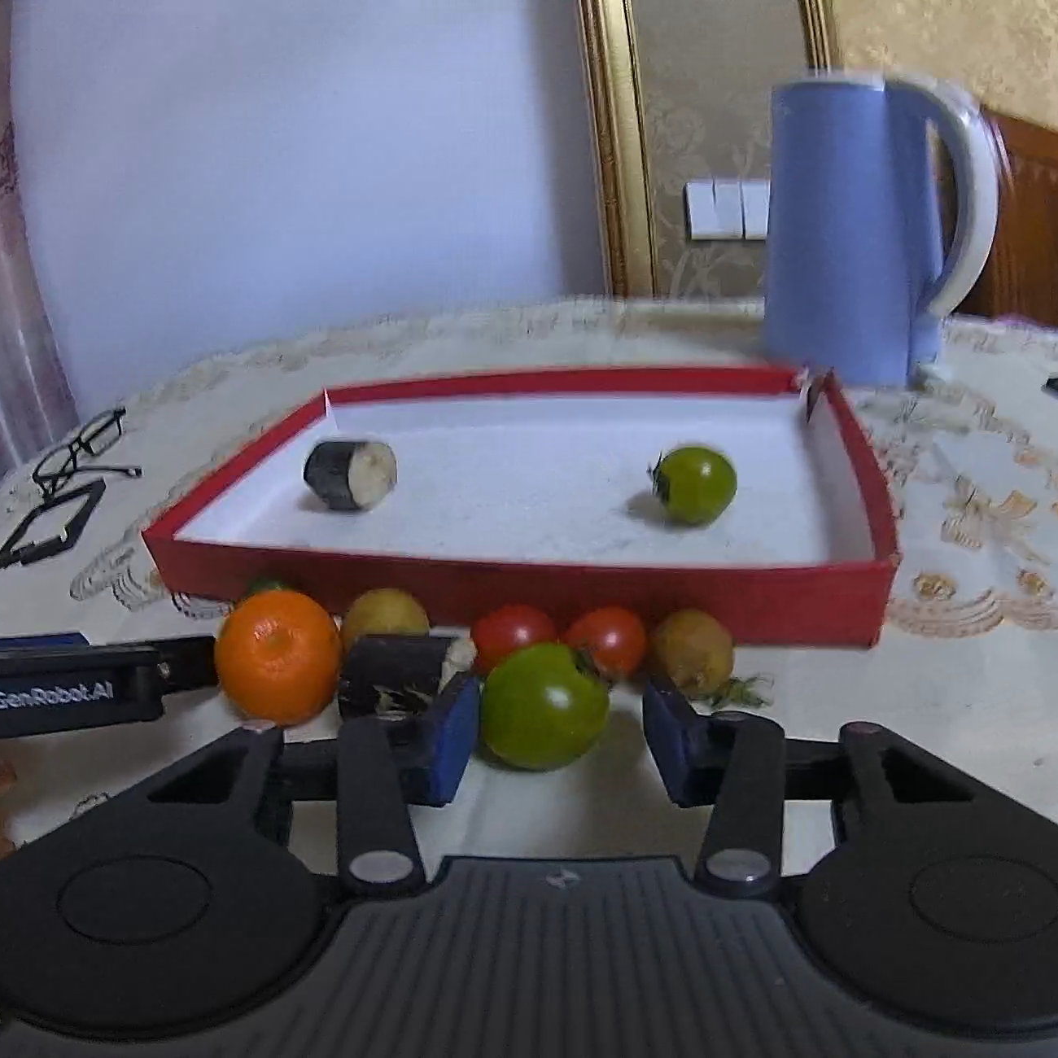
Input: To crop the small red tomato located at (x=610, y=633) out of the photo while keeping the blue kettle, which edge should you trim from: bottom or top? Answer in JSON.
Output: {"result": "bottom"}
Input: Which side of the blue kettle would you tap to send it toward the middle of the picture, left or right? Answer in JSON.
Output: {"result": "right"}
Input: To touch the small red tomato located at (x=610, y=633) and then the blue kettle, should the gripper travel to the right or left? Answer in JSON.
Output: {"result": "right"}
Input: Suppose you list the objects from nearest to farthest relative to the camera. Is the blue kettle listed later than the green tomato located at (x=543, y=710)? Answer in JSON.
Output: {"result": "yes"}
